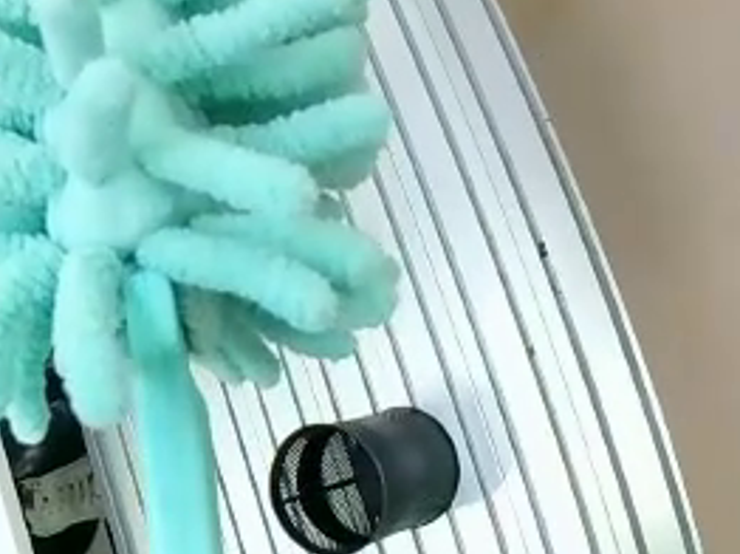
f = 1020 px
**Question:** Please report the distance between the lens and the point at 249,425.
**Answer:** 738 millimetres, roughly.

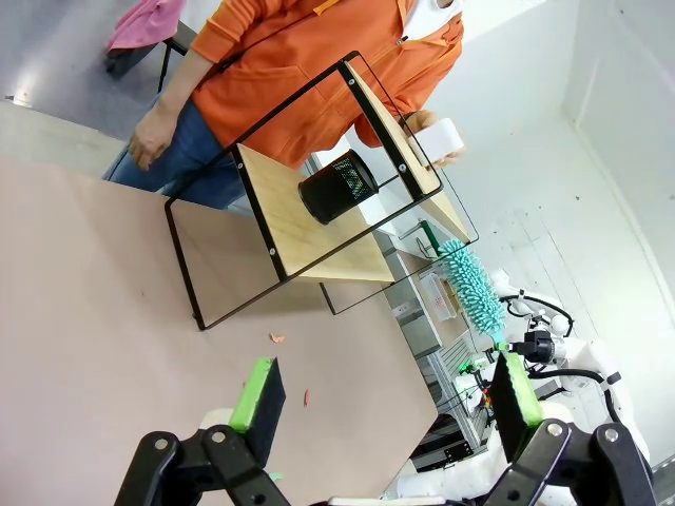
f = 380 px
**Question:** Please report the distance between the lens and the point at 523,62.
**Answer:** 2252 millimetres, roughly.

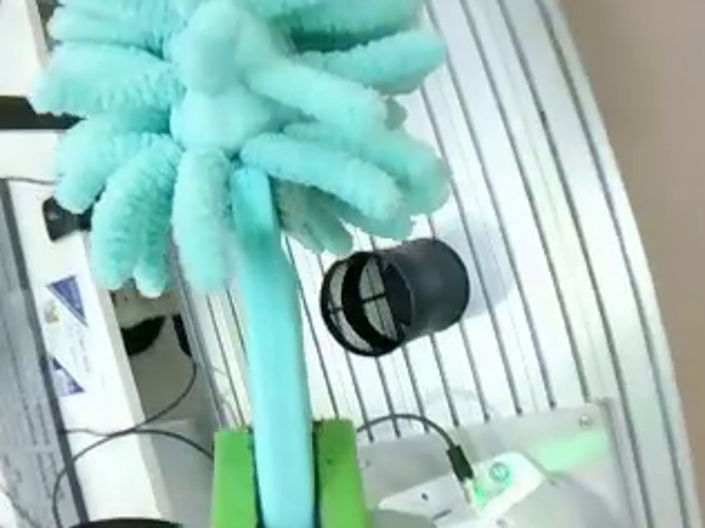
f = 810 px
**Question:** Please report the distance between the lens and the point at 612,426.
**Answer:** 590 millimetres, roughly.

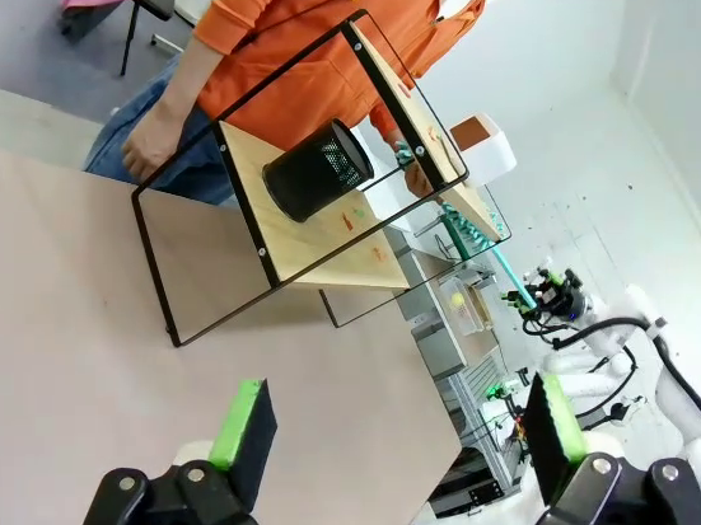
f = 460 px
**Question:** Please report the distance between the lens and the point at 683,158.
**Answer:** 2462 millimetres, roughly.

